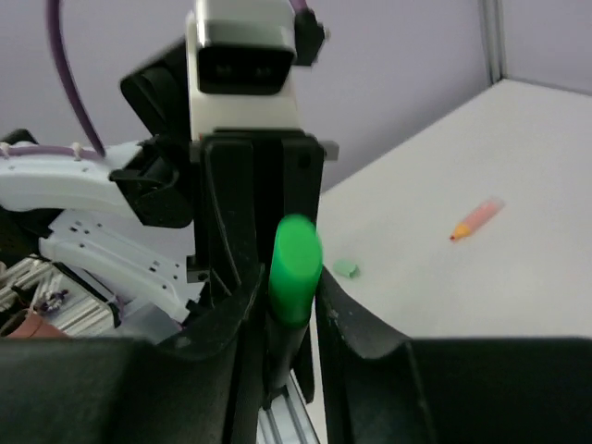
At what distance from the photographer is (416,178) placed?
0.686 meters

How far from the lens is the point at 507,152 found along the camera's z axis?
24.90 inches

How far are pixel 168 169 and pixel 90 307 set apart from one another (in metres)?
0.708

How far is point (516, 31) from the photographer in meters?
0.742

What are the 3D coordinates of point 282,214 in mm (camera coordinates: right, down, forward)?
(-6, -5, 179)

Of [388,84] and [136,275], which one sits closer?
[136,275]

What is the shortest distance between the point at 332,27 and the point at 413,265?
0.463 m

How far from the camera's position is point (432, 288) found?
1.664ft

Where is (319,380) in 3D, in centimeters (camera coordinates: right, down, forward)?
(3.4, 21.0, 48.0)

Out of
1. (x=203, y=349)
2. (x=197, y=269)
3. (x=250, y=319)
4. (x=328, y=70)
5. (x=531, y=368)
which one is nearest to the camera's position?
(x=531, y=368)

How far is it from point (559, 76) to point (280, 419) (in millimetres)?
811

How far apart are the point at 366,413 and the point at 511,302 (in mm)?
472

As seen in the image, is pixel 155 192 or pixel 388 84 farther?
pixel 388 84

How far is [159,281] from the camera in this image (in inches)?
17.87

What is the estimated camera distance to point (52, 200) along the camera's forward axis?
14.12 inches

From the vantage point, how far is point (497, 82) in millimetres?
841

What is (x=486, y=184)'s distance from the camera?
23.67 inches

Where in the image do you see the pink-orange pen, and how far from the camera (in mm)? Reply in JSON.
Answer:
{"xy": [476, 217], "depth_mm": 551}
